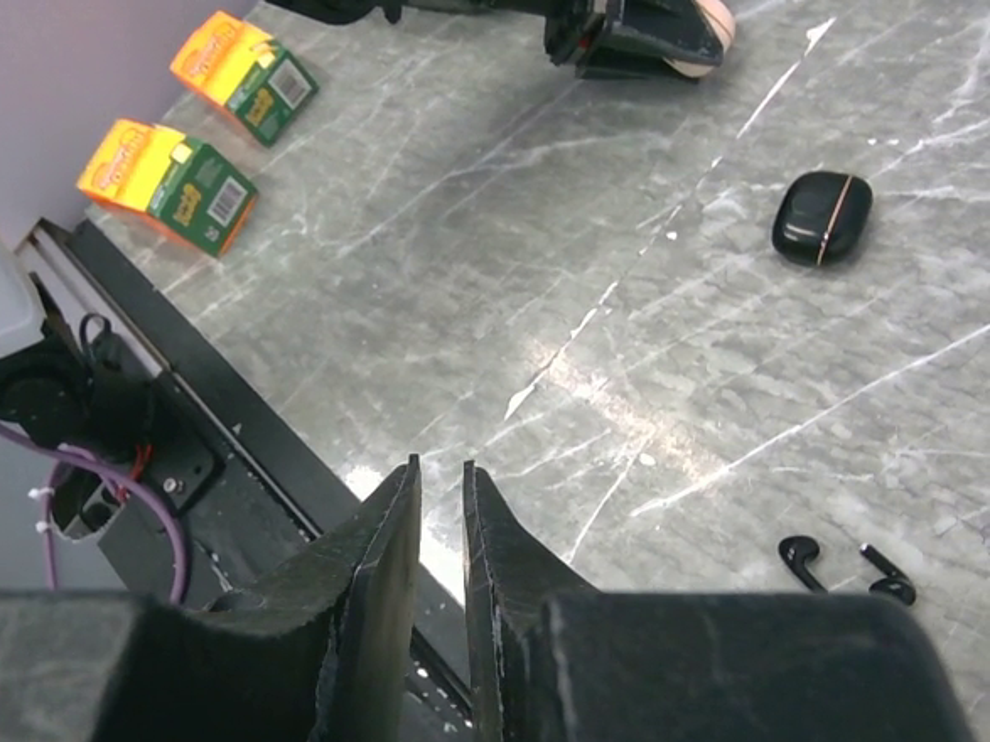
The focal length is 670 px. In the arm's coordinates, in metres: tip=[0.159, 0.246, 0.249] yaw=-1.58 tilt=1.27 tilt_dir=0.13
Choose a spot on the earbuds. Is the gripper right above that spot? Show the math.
Earbuds: pixel (801, 559)
Going straight down, the gripper lands at: (635, 584)
Error right in the image ≈ 0.083 m
Error up in the image ≈ 0.008 m
Image right, in the arm's axes = (cos(yaw), sin(yaw)) = (cos(-1.58), sin(-1.58)) = (-0.009, -1.000)
Image up, in the arm's axes = (-sin(yaw), cos(yaw)) = (1.000, -0.009)
Move = error right × image right + error up × image up = 0.083 × (-0.009, -1.000) + 0.008 × (1.000, -0.009) = (0.007, -0.083) m
Target = tip + move = (0.159, 0.246) + (0.007, -0.083) = (0.166, 0.163) m
Length of the move = √(0.007² + (-0.083)²) = 0.083 m
Lined up (within 0.02 m)? 0.083 ≥ 0.02, so no
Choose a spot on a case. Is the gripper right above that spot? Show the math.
Case: pixel (823, 215)
Going straight down, the gripper lands at: (635, 584)
Error right in the image ≈ 0.121 m
Error up in the image ≈ 0.185 m
Image right, in the arm's axes = (cos(yaw), sin(yaw)) = (cos(-1.58), sin(-1.58)) = (-0.009, -1.000)
Image up, in the arm's axes = (-sin(yaw), cos(yaw)) = (1.000, -0.009)
Move = error right × image right + error up × image up = 0.121 × (-0.009, -1.000) + 0.185 × (1.000, -0.009) = (0.184, -0.123) m
Target = tip + move = (0.159, 0.246) + (0.184, -0.123) = (0.343, 0.123) m
Length of the move = √(0.184² + (-0.123)²) = 0.221 m
Lined up (within 0.02 m)? 0.221 ≥ 0.02, so no
